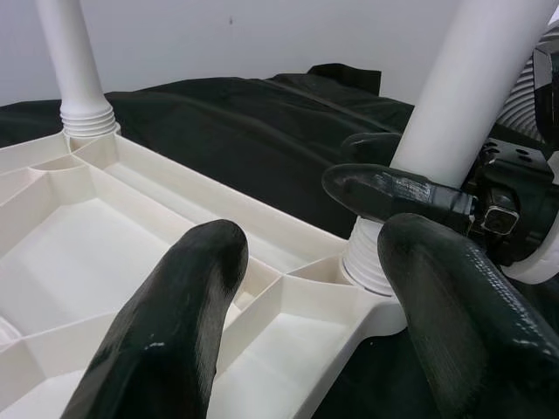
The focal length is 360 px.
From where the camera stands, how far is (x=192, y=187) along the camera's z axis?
300 mm

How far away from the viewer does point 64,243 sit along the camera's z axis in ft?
0.853

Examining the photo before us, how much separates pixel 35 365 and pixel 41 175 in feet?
0.539

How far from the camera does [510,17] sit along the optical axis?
0.141 m

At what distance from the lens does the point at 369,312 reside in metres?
0.202

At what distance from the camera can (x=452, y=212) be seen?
0.530 ft

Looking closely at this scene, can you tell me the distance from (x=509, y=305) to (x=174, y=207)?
27.4 cm

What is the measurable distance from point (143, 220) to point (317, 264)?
14.3cm

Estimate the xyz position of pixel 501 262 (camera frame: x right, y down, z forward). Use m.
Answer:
(0.111, 0.027, 0.179)

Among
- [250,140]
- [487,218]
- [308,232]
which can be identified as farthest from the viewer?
[250,140]

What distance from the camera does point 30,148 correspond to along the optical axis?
310mm

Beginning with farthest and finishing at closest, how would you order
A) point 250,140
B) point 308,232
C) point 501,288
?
point 250,140, point 308,232, point 501,288

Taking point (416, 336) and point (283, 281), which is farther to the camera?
point (283, 281)

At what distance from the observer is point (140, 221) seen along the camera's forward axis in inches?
11.02

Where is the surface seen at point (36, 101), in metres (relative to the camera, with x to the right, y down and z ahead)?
(-0.327, -0.142, 0.471)

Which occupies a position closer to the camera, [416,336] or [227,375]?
[416,336]

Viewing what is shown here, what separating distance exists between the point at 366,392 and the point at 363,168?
123mm

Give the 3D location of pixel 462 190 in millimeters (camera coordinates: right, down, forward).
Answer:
(87, -9, 171)

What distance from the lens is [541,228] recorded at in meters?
0.162

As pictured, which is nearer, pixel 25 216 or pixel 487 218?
pixel 487 218

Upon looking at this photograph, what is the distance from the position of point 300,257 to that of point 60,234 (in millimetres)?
181

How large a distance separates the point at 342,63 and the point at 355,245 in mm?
704

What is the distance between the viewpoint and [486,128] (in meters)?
0.165
